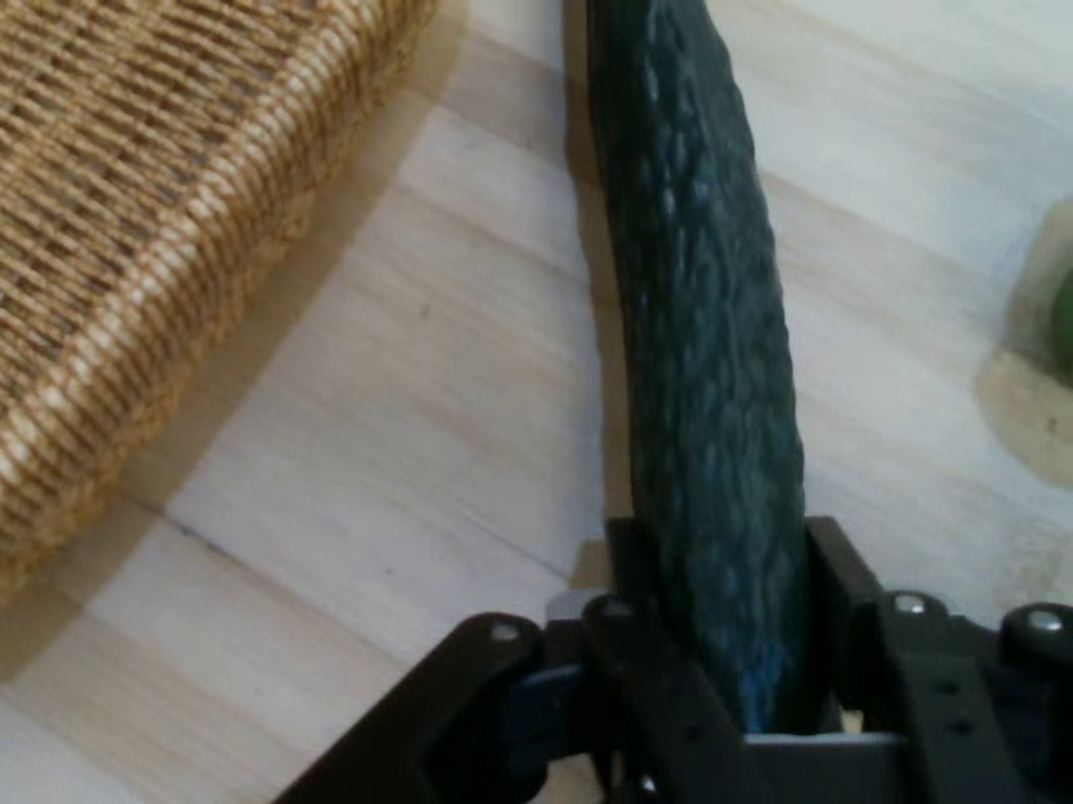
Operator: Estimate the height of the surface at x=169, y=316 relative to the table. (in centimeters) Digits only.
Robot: 7.0
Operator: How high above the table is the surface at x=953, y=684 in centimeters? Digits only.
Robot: 10.0
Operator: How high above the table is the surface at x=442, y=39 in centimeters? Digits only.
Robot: 0.0
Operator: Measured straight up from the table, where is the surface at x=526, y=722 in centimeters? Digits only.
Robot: 7.6
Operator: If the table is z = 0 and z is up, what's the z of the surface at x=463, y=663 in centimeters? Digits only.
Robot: 8.5
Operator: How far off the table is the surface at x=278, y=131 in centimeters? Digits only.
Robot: 7.5
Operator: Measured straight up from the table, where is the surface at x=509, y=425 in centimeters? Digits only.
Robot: 0.0
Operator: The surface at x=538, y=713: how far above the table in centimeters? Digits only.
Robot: 7.6
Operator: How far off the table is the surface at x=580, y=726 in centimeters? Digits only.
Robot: 7.0
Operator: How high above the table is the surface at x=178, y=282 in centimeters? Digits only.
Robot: 7.4
